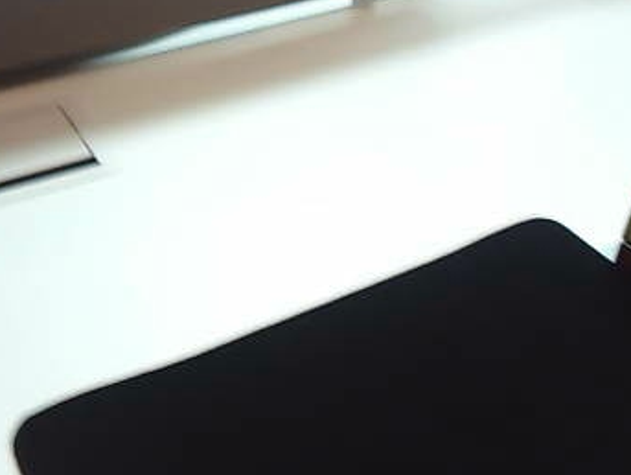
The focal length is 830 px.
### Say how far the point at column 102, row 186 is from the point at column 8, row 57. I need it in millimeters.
Approximately 159 mm.

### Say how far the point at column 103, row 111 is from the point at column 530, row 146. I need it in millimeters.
Approximately 332 mm.

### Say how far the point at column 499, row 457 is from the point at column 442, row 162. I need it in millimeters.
Approximately 261 mm.

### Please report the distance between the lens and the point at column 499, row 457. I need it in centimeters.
Approximately 41.1 cm.

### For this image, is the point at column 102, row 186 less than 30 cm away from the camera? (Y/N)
N

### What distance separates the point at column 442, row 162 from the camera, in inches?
24.2 in, roughly.

